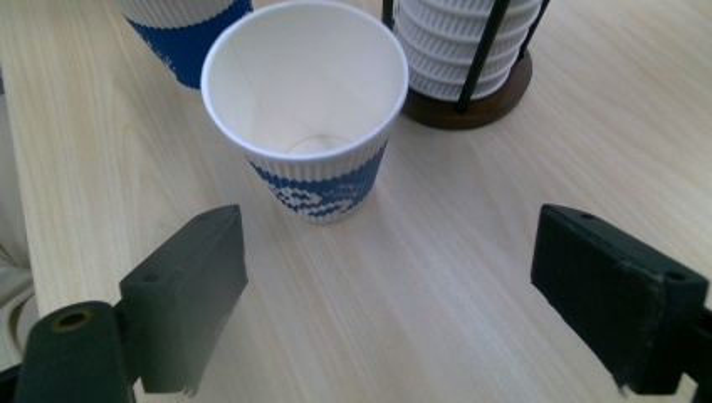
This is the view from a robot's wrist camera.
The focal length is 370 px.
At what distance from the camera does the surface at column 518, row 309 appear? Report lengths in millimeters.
191 millimetres
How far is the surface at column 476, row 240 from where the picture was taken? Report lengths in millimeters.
206 millimetres
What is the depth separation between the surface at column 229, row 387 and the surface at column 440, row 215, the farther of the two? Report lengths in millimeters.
35 millimetres
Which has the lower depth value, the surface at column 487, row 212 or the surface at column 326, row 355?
the surface at column 326, row 355
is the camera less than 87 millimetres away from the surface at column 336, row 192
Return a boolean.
false
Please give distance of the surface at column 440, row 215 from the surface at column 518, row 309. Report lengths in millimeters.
64 millimetres
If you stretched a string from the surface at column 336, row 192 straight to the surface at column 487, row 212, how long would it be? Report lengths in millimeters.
99 millimetres
